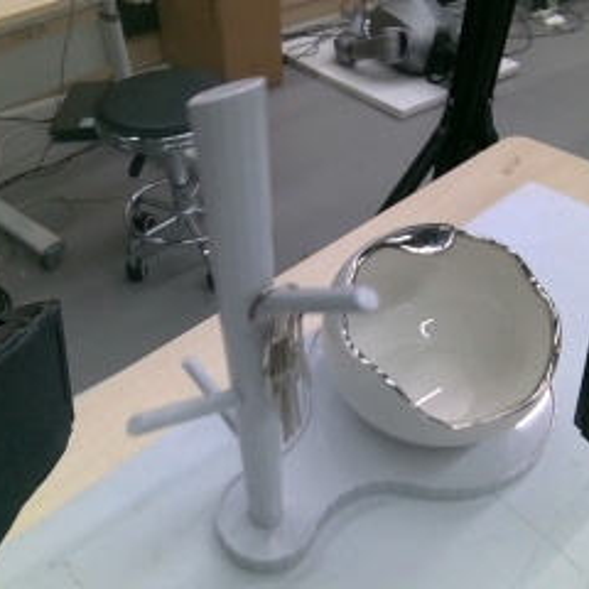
Q: Quick check: the white bowl wider than 5.7 cm? (yes/no)
A: Yes
Q: Compute the norm of the vector from the white bowl @ [440, 361] to the stool @ [141, 119].
A: A straight line from the white bowl @ [440, 361] to the stool @ [141, 119] would be 93.9 cm long.
